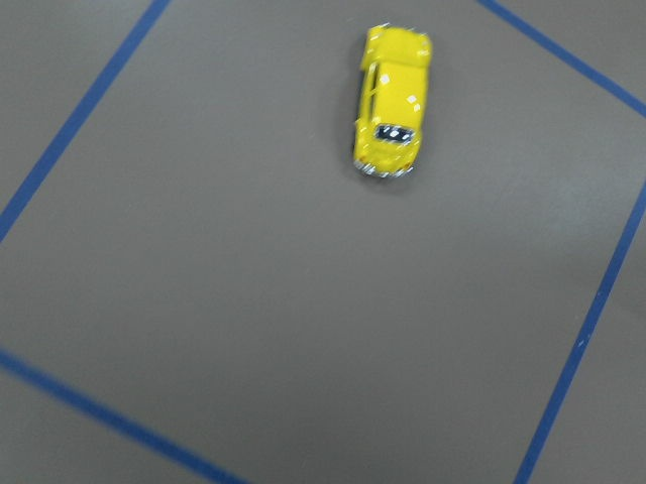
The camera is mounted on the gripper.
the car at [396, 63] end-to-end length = 10.7 cm
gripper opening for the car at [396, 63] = 4.6 cm
